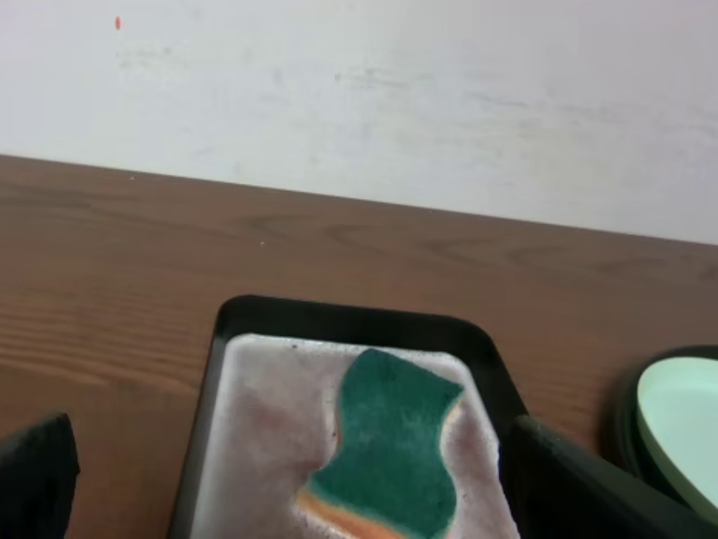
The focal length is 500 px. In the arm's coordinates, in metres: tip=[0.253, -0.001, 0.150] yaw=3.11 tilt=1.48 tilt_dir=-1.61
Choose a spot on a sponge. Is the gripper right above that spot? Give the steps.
Sponge: pixel (396, 433)
Going straight down, the gripper lands: below the image
Gap right in the image: about 0.076 m
Gap up in the image: about 0.120 m
Image right, in the arm's axes = (cos(yaw), sin(yaw)) = (cos(3.11), sin(3.11)) = (-1.000, 0.032)
Image up, in the arm's axes = (-sin(yaw), cos(yaw)) = (-0.032, -1.000)
Move = gap right * image right + gap up * image up = 0.076 * (-1.000, 0.032) + 0.120 * (-0.032, -1.000) = (-0.080, -0.118) m
Target = tip + move = (0.253, -0.001) + (-0.080, -0.118) = (0.173, -0.119) m
Distance to move = sqrt((-0.080)^2 + (-0.118)^2) = 0.143 m
Lined up (within 0.02 m)? 0.143 >= 0.02, so no
